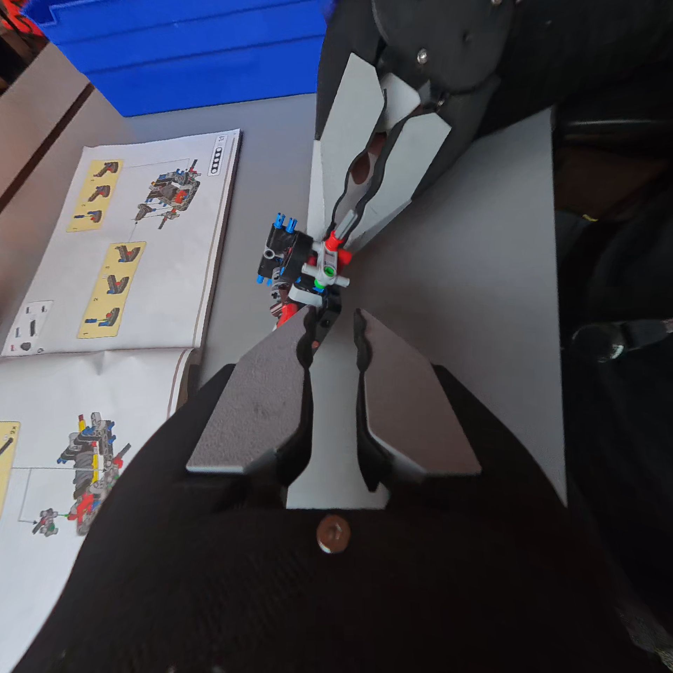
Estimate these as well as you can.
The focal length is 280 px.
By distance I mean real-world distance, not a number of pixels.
Compute the norm of the vector from the point at (251,183) to the point at (143,200).
11.7 centimetres.

Give me the difference in range between the point at (31,414) and the point at (425,571), the first being farther.
17.1 centimetres.

Checking: how far is the point at (72,245) from my camera right now?
28.7 centimetres.

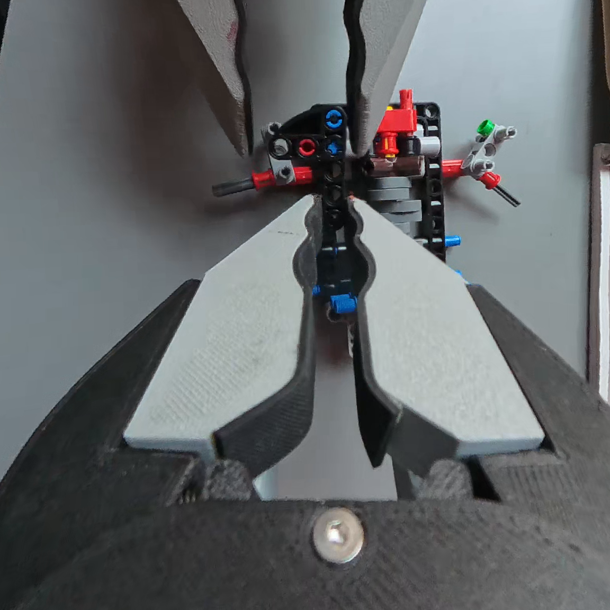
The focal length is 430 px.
Compute the norm of the vector from the point at (203,449) to the point at (30,405).
14.8 centimetres.

Give me the difference in range between the point at (199,224) and the point at (203,449), the first being farther.
10.8 centimetres.

Checking: how far is the point at (145,529) from my camera right now?
5.6 centimetres.

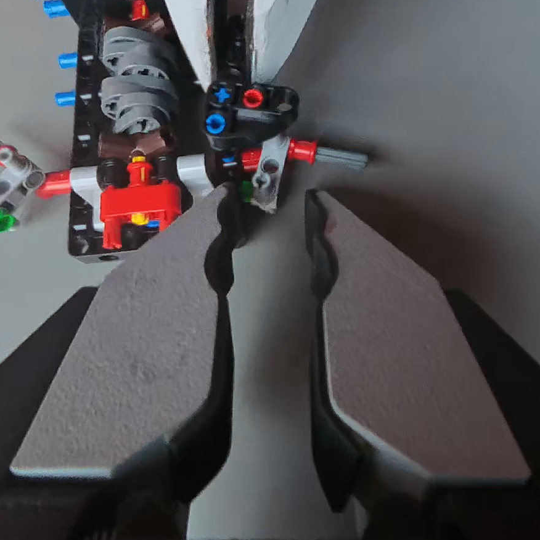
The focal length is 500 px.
Compute the norm of the vector from the point at (314,304) to the point at (113,362).
8.3 centimetres.

Checking: how far is the point at (204,388) from my camera right now?
7.6 centimetres.

